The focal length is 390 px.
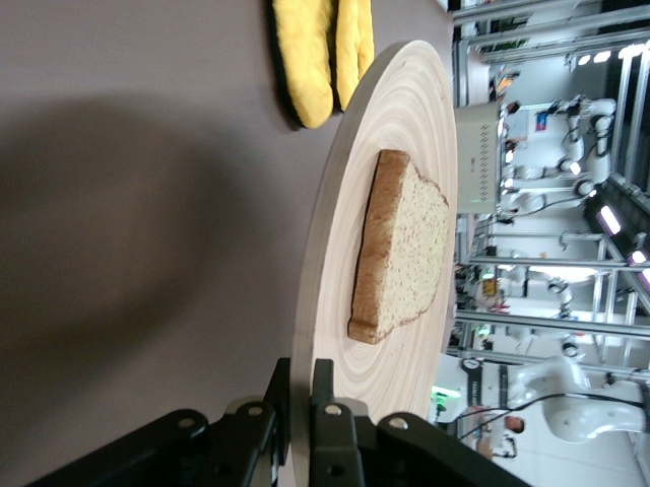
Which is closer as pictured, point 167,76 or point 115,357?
point 115,357

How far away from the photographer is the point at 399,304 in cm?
23.5

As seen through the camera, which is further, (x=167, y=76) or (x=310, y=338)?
(x=167, y=76)

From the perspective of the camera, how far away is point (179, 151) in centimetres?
24.4

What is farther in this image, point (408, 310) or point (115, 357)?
point (408, 310)

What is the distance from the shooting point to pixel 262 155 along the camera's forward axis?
328mm

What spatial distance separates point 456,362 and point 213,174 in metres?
0.970

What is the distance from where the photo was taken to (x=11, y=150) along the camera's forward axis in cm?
16.1

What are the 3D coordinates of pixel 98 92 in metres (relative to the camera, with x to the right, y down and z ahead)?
(-0.115, -0.077, 0.194)

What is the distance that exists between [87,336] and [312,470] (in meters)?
0.156

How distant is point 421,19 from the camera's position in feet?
3.049

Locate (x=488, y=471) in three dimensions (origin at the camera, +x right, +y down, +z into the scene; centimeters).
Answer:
(3.7, 5.2, 9.1)

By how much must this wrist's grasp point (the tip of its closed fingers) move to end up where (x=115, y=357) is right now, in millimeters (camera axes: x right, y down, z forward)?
(-102, -4, 42)

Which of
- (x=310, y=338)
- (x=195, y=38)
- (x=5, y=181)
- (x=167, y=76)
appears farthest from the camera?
(x=195, y=38)

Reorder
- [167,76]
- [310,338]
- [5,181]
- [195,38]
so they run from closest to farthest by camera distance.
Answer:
[310,338] < [5,181] < [167,76] < [195,38]

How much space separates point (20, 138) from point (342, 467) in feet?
0.589

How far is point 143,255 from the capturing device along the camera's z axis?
0.222 meters

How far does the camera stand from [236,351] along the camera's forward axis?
11.86 inches

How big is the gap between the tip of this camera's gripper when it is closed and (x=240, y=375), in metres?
0.159

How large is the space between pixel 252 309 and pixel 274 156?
134 mm

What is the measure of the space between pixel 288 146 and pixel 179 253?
16.5 centimetres

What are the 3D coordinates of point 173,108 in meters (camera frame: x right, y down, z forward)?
(-0.094, -0.085, 0.238)

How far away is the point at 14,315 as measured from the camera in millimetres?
163

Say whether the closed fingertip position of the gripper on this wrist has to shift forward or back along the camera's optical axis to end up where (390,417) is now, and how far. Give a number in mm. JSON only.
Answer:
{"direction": "back", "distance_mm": 51}

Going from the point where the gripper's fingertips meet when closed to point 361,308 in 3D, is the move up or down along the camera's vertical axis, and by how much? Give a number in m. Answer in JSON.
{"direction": "up", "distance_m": 0.030}

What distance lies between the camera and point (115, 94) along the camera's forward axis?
0.203 m

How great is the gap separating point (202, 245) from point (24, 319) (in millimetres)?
113
